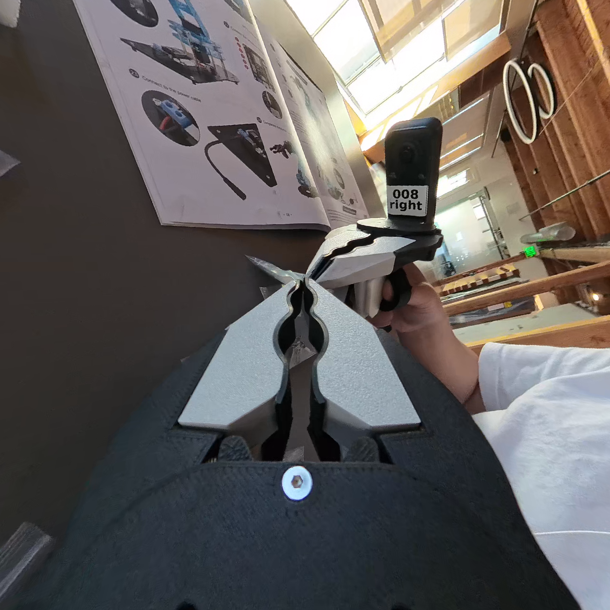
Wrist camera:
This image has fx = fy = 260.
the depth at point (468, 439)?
It's about 2.4 in away.
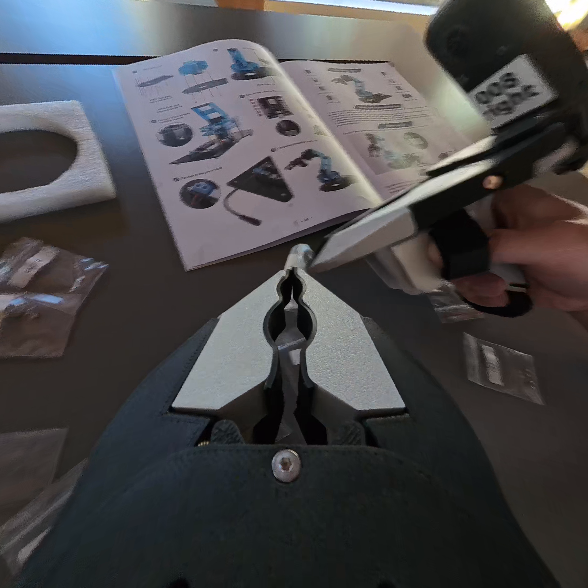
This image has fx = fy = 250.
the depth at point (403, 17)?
It's about 117.6 in away.
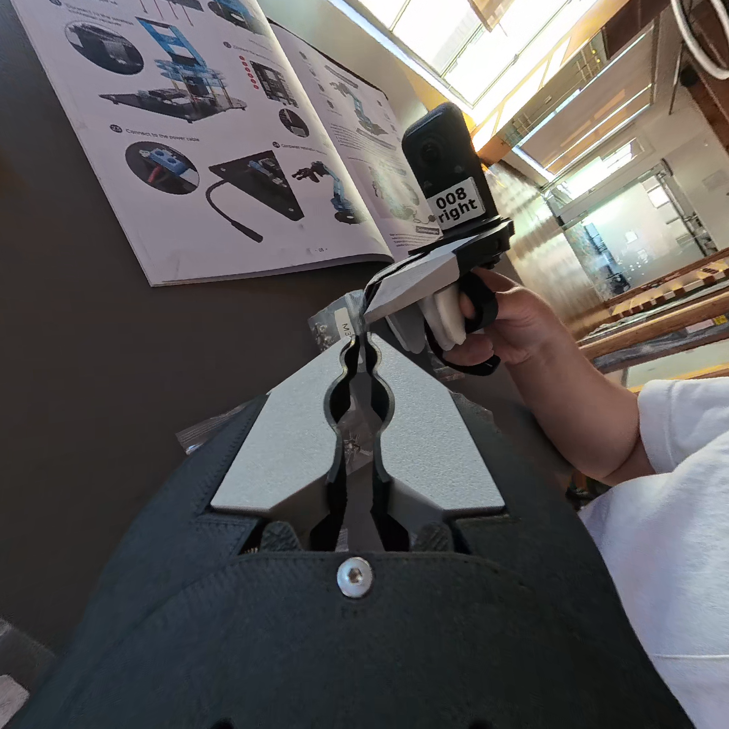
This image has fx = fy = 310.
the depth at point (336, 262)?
It's about 8.9 in away.
